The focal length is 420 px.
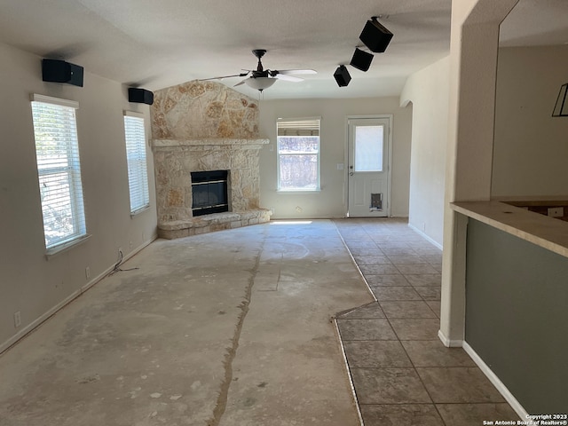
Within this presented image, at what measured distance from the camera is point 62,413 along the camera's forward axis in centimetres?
236

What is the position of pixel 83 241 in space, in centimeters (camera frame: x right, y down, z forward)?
(-210, 30, 435)

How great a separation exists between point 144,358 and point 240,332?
754 mm

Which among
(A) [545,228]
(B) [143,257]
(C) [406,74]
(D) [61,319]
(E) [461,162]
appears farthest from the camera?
(C) [406,74]

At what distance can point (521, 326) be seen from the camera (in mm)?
2178

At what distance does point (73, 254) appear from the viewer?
416 centimetres

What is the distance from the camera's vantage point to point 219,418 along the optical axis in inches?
89.8

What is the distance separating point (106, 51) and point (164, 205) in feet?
10.5

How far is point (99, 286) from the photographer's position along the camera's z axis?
4.57m

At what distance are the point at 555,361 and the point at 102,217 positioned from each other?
450 centimetres

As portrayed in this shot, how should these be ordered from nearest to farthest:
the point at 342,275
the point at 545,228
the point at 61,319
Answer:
the point at 545,228
the point at 61,319
the point at 342,275

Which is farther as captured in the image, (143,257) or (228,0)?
(143,257)

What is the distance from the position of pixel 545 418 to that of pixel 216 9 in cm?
344

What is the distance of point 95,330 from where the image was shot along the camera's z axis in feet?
11.3

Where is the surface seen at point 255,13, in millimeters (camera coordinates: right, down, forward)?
(-240, -1656, 3451)

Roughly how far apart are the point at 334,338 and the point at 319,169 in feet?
17.9

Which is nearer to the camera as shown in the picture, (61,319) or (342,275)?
(61,319)

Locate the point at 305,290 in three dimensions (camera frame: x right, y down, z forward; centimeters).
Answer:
(22, 80, 428)

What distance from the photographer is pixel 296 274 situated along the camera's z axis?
4809 millimetres

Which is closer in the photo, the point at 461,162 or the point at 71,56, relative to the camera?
the point at 461,162

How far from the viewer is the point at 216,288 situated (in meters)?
4.38

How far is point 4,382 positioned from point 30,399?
0.35m

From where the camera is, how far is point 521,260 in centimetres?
219
